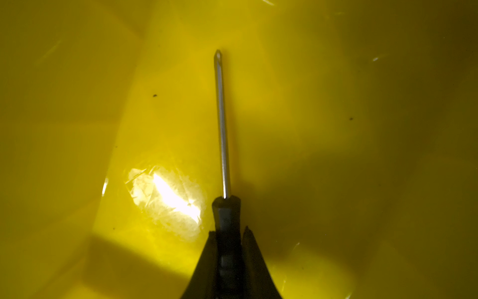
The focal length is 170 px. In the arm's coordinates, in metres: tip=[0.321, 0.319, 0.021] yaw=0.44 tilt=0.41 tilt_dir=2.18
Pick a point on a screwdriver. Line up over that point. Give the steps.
Screwdriver: at (227, 212)
Where the gripper would land: (235, 243)
Offset right in the image ≈ -0.003 m
Offset up in the image ≈ 0.021 m
Image right, in the arm's axes = (cos(yaw), sin(yaw)) = (cos(0.44), sin(0.44)) = (0.905, 0.426)
Image up, in the arm's axes = (-sin(yaw), cos(yaw)) = (-0.426, 0.905)
Move = offset right × image right + offset up × image up = -0.003 × (0.905, 0.426) + 0.021 × (-0.426, 0.905) = (-0.012, 0.018) m
Goal = tip + move = (0.321, 0.319) + (-0.012, 0.018) = (0.309, 0.337) m
Distance to move = √((-0.012)² + 0.018²) = 0.022 m
Lined up before moving (within 0.02 m)? 0.022 ≥ 0.02, so no
